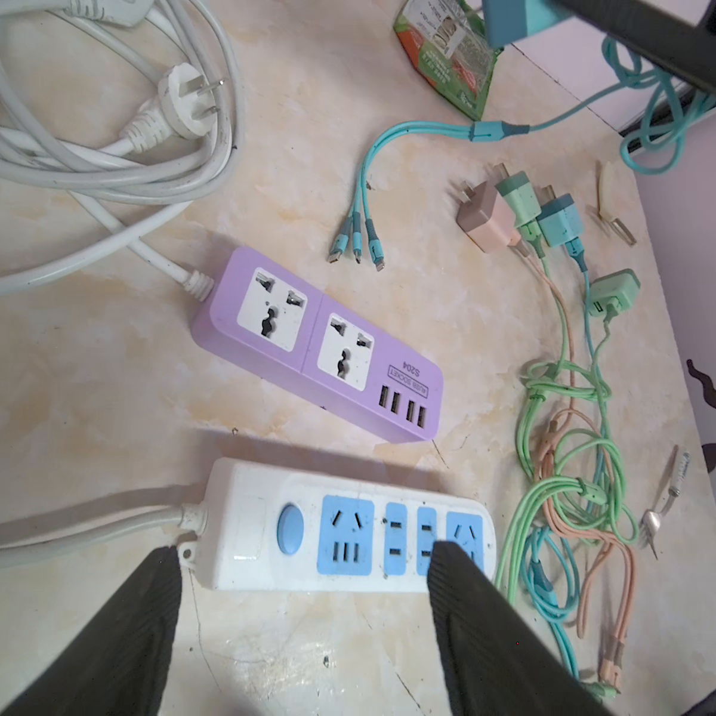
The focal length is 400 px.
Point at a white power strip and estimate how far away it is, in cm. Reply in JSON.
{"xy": [298, 530], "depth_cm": 19.0}
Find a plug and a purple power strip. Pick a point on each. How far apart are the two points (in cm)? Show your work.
Plug: at (484, 217), depth ~ 34.8 cm
Purple power strip: at (266, 319), depth ~ 21.1 cm
Gap across the image ~ 19.9 cm
Depth gap = 34.8 - 21.1 = 13.7 cm
Straight-line distance = sqrt(gap across the image**2 + depth gap**2) = sqrt(19.9**2 + 13.7**2) = 24.2 cm
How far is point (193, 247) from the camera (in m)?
0.228
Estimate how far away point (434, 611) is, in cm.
9.2
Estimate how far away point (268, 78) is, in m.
0.287
